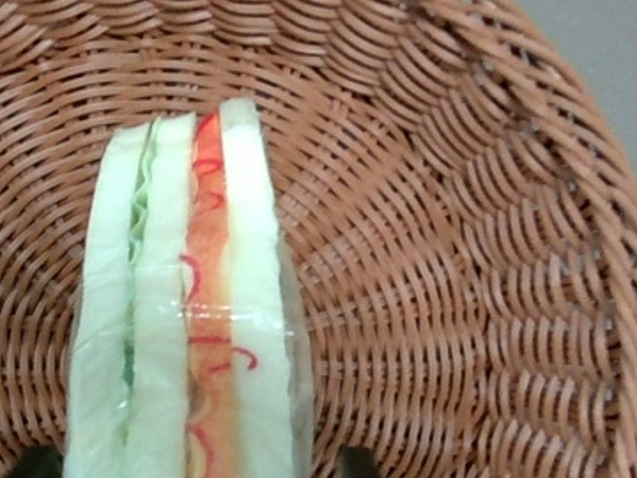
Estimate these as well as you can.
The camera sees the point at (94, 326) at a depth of 15.6 centimeters.
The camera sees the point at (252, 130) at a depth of 19.6 centimeters.
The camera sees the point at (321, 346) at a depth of 23.3 centimeters.
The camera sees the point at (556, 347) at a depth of 21.9 centimeters.
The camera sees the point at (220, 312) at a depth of 15.8 centimeters.
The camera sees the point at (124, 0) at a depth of 20.9 centimeters.
